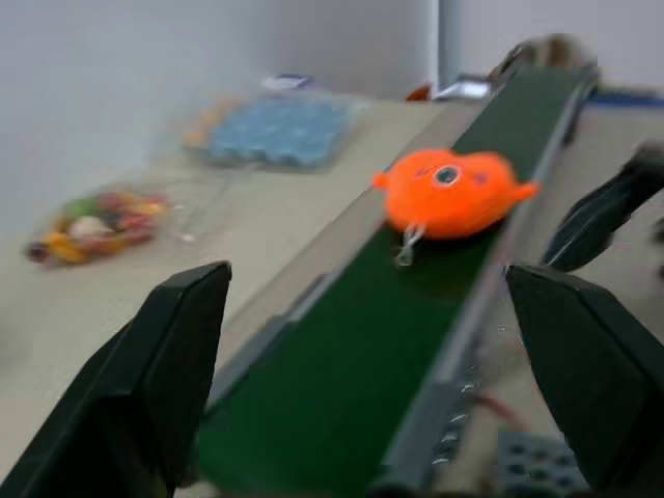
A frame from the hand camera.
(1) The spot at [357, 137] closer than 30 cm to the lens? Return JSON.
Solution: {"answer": false}
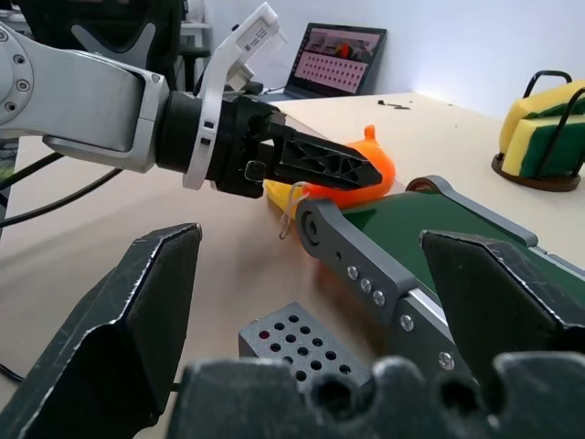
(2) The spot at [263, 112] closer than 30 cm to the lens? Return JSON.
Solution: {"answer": true}
